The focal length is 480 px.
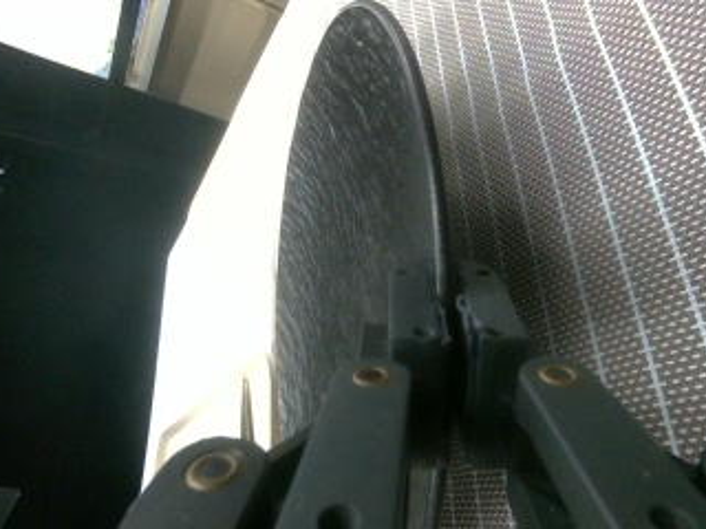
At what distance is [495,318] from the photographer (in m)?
0.08

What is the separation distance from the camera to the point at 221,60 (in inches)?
69.22

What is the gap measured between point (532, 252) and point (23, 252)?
150.0cm

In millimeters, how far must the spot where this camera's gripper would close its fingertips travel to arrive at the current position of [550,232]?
50

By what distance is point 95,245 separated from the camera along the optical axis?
1408mm

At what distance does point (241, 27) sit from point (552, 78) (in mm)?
1763

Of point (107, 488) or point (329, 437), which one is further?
point (107, 488)

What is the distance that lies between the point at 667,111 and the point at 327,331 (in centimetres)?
16.0

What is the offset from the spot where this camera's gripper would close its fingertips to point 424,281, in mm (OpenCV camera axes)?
(-2, -3, 0)

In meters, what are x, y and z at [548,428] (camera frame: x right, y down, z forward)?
(0.025, 0.021, 0.059)

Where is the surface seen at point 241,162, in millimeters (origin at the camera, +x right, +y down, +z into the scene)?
(-115, -108, 516)

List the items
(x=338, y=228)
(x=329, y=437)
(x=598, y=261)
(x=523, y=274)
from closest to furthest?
(x=329, y=437)
(x=598, y=261)
(x=523, y=274)
(x=338, y=228)

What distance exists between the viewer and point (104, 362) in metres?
1.38

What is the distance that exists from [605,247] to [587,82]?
5.1 cm

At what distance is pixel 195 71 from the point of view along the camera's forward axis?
1.77m

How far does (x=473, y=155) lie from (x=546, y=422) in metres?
0.13

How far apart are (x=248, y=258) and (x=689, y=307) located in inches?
14.49

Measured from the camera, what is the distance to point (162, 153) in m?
1.48

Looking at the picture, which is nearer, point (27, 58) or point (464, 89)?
point (464, 89)

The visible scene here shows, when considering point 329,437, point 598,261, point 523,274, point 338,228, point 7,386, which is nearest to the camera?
point 329,437

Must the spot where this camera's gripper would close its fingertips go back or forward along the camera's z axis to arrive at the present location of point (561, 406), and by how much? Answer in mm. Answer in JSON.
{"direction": "back", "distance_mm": 50}

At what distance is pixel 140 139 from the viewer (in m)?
1.46

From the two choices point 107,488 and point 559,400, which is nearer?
point 559,400

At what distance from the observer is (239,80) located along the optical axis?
184.2cm

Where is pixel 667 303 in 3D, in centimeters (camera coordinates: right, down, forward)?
(7.2, 0.9, 10.3)

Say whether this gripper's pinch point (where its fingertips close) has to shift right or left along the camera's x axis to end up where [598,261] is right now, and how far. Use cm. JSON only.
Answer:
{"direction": "right", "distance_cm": 4.6}

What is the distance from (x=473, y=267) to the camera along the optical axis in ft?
0.37
